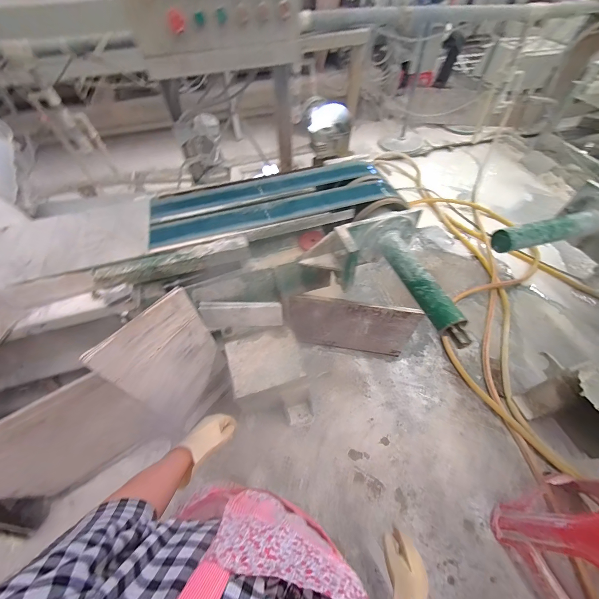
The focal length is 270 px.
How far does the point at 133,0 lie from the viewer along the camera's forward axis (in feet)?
2.045

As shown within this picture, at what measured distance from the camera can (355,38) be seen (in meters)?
1.761

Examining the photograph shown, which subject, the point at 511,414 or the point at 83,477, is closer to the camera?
the point at 83,477

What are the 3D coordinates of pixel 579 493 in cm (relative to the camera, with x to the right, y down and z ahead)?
(112.5, 77.9, 110.3)

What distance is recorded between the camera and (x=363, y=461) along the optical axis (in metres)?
1.166

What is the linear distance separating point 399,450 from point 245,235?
3.570 ft

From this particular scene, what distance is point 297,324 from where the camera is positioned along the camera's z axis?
1.318 m

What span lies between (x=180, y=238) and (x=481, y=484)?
147.3cm

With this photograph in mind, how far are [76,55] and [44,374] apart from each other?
197.5 centimetres

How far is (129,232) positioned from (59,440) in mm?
719

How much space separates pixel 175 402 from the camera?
1.107 metres

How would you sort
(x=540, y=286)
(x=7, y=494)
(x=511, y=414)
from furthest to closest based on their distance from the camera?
(x=540, y=286) → (x=511, y=414) → (x=7, y=494)

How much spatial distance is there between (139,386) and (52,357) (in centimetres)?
45.9

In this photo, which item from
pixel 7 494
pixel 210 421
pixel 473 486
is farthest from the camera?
pixel 473 486

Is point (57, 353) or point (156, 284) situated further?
point (57, 353)

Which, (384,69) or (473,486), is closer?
(473,486)

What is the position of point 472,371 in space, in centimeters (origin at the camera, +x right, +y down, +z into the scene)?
(87.4, 36.6, 139.0)

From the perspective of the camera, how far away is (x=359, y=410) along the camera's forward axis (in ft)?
4.210

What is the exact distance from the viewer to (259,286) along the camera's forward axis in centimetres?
107.0

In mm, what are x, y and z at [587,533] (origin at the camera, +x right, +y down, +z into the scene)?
(784, 638, 748)

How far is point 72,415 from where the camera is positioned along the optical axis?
2.844 ft

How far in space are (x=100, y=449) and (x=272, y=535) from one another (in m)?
1.157

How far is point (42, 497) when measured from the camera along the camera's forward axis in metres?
1.048
